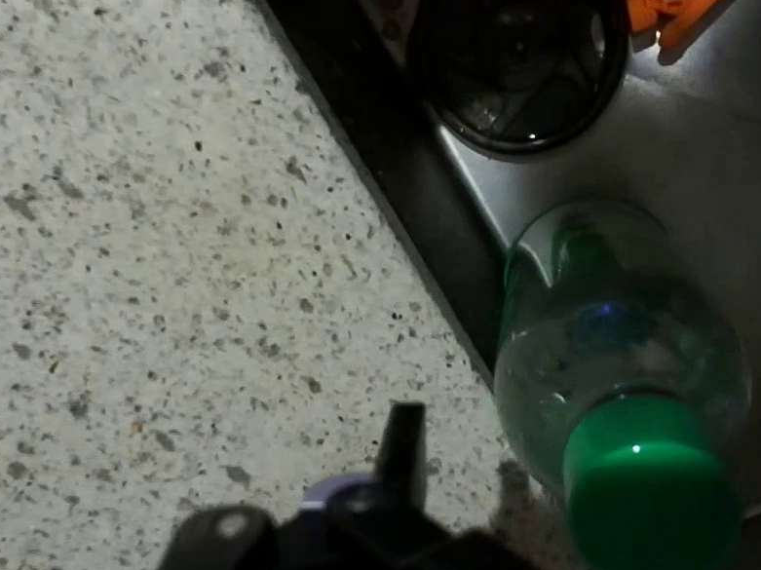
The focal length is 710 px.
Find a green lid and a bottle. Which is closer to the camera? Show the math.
Green lid: at (652, 496), depth: about 16.6 cm
Bottle: at (621, 374), depth: about 19.8 cm
Compare the depths: 16.6 < 19.8
Closer to the camera: green lid
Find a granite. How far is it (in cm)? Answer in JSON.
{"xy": [153, 327], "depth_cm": 27.2}
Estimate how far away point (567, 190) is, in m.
0.397
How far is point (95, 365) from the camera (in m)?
0.280
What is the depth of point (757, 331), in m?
0.421
